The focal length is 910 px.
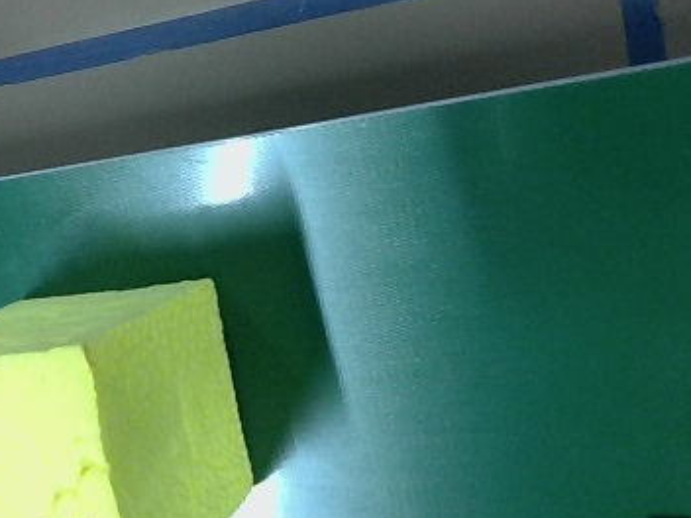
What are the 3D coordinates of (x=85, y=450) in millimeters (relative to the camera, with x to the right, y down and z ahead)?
(-54, 39, 187)

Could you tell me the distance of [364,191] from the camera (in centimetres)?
21.6

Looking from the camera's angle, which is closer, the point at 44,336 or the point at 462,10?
the point at 44,336

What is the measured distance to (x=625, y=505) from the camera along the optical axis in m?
0.213

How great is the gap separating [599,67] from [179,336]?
0.471 ft

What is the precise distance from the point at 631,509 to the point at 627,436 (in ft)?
0.056

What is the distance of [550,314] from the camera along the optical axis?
8.25 inches

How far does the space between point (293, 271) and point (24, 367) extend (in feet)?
0.226

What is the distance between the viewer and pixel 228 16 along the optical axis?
0.293 metres

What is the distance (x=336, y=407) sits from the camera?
228 millimetres

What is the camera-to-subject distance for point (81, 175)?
23.7 cm

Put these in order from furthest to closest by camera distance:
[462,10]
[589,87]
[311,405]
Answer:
[462,10], [311,405], [589,87]

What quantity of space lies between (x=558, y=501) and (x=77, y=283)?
13.4cm

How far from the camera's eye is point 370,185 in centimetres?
21.6

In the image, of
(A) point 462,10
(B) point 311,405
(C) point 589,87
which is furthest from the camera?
(A) point 462,10

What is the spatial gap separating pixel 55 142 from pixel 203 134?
0.193 feet

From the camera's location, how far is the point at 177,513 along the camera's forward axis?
20.5 cm

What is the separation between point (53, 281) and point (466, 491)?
122 mm

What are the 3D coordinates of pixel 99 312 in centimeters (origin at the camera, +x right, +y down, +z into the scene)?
(-5.8, 1.3, 21.2)

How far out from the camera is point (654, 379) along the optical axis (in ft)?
0.675

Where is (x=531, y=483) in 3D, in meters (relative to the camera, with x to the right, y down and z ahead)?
(0.043, 0.052, 0.218)

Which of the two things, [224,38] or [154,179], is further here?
[224,38]
